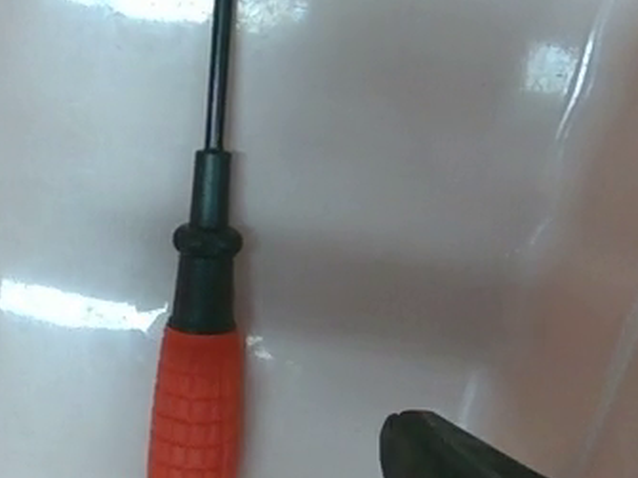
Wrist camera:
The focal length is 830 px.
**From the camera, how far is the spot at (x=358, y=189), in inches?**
7.9 inches

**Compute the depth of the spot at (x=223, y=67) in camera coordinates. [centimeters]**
19.4 centimeters

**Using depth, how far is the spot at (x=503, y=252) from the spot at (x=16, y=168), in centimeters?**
12.0 centimeters

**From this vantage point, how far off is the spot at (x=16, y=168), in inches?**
7.9 inches

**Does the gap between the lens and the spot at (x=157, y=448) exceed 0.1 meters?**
yes

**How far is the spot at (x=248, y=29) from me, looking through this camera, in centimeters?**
19.4 centimeters

